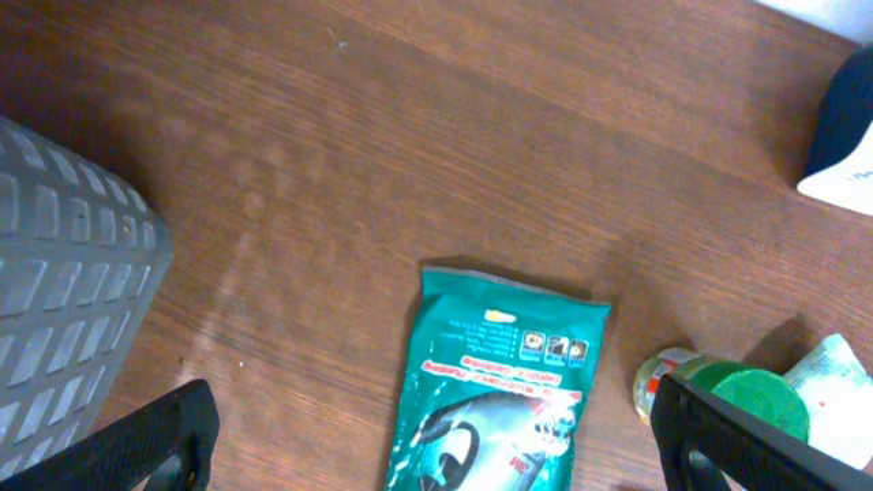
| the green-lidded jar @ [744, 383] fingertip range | 24.6 centimeters. |
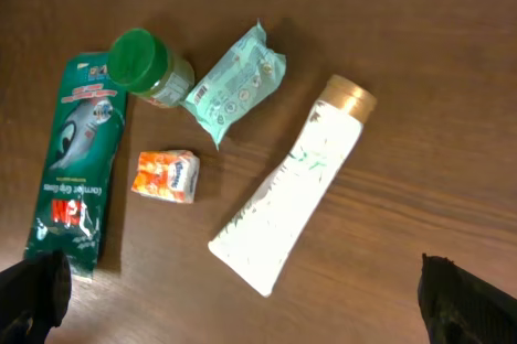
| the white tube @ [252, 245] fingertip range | 25.4 centimeters. |
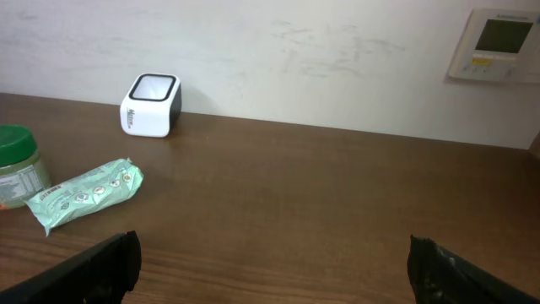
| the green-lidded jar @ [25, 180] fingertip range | 36.5 centimeters. |
